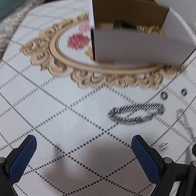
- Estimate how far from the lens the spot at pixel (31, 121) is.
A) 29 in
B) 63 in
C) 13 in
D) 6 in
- D
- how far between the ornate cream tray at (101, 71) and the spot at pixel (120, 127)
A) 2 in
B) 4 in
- B
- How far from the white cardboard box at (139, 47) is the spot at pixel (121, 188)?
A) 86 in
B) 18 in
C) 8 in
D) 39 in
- C
